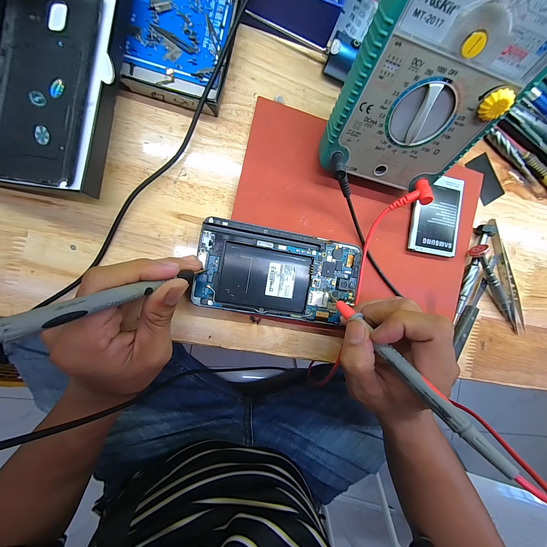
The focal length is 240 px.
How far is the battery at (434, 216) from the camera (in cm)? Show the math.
Opposite edges: (444, 175), (432, 255)
Physical size parallel to the image plane ~ 8.1 cm
Apparent size = sqrt((444 - 432)**2 + (255 - 175)**2) = 81 px
Distance = focal length * physical size / apparent size = 240 * 8.1 / 81 = 24.0 cm
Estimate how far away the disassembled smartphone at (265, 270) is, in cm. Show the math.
Opposite edges: (196, 254), (357, 282)
Physical size parallel to the image plane ~ 14.8 cm
Apparent size = sqrt((357 - 196)**2 + (282 - 254)**2) = 163 px
Distance = focal length * physical size / apparent size = 240 * 14.8 / 163 = 21.8 cm
